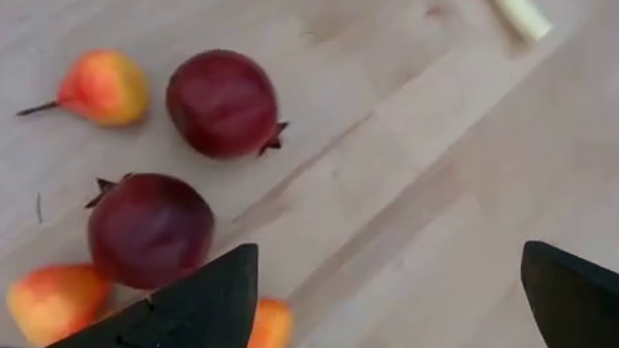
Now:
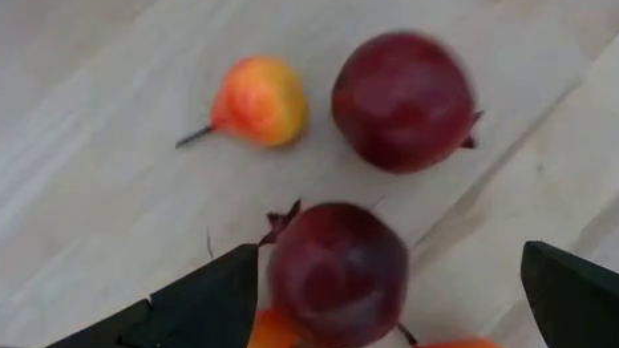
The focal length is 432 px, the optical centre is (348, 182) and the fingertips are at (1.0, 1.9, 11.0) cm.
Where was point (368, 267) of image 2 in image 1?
[175, 221]
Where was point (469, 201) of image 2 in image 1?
[278, 192]
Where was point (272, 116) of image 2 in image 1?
[115, 100]
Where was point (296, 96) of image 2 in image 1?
[139, 87]
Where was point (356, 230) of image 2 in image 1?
[170, 192]
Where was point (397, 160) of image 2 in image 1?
[217, 148]
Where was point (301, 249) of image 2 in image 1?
[120, 203]
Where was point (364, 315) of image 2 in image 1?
[168, 260]
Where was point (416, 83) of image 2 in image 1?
[234, 90]
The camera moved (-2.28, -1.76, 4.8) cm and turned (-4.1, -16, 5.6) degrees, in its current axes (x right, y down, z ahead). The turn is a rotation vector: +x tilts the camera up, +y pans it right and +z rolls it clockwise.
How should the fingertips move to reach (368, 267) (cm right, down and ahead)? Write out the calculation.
In image 1: (175, 221)
Lens distortion: small
With the camera's turn undone = (175, 221) rotated by (4.1, 16, -5.6) degrees = (307, 198)
Disparity in y = 198 - 267 = -69 px
Pixels from centre = 198 - 182 = 16 px
Depth = (focal length * move down - pixels from centre * move ahead) / disparity = (432 * (-1.76) - 16 * 4.8) / (-69) = (-760.32 - 76.8) / (-69) = -837.12 / (-69) = 12.1 cm
Right of the camera = (x - centre x) * depth / focal length = (368 - 348) * 12.1 / 432 = 0.6 cm
Down from the camera = (y - centre y) * depth / focal length = (267 - 182) * 12.1 / 432 = 2.4 cm
From the fingertips = (right, down, depth) - fingertips = (0.6, 2.4, 12.1) - (1.0, 1.9, 11.0) = (-0.4, 0.5, 1.1) cm
Is that point where the fingertips would close? maybe
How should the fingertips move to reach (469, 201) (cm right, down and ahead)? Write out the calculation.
In image 1: (278, 192)
Lens distortion: small
With the camera's turn undone = (278, 192) rotated by (4.1, 16, -5.6) degrees = (399, 162)
Disparity in x = 399 - 469 = -70 px
Pixels from centre = 399 - 348 = 51 px
Depth = (focal length * move right - pixels from centre * move ahead) / disparity = (432 * (-2.28) - 51 * 4.8) / (-70) = (-984.96 - 244.8) / (-70) = -1229.76 / (-70) = 17.6 cm
Right of the camera = (x - centre x) * depth / focal length = (469 - 348) * 17.6 / 432 = 4.9 cm
Down from the camera = (y - centre y) * depth / focal length = (201 - 182) * 17.6 / 432 = 0.8 cm
From the fingertips = (right, down, depth) - fingertips = (4.9, 0.8, 17.6) - (1.0, 1.9, 11.0) = (3.9, -1.1, 6.6) cm
Is that point where the fingertips would close? no
